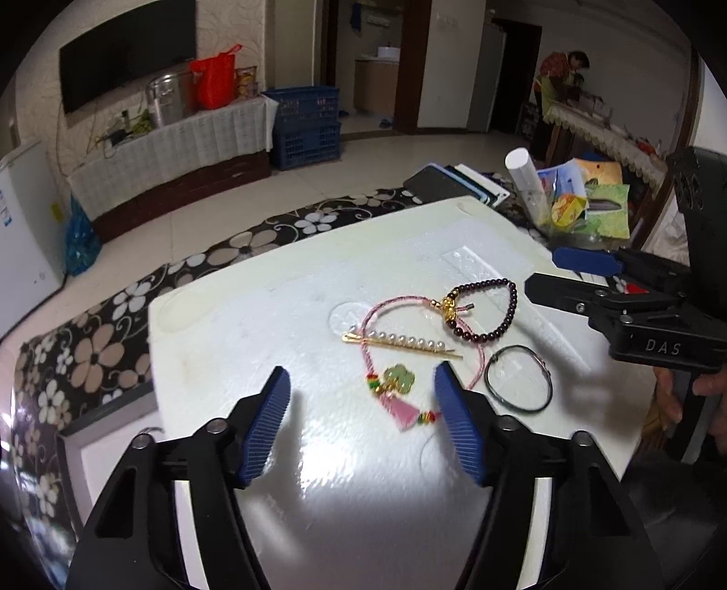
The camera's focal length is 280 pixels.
In the actual world, the point at (472, 432) is how far from the point at (387, 88)? Answer in m. -> 3.138 meters
Say the depth of the point at (449, 440). Answer in m. -> 0.121 meters
Need depth of the point at (285, 96) from the camera. Answer in m. -> 1.215 meters
What's the camera's distance to the point at (438, 171)? Answer in m. -> 0.473 meters
Estimate depth: the point at (472, 432). Answer in m. -> 0.072 meters
Along the viewing direction, how far away is the point at (537, 264)? Answer in m. -> 0.220 meters
From this vantage point, how far off is the point at (387, 88)? Answer in m. -> 2.272 meters
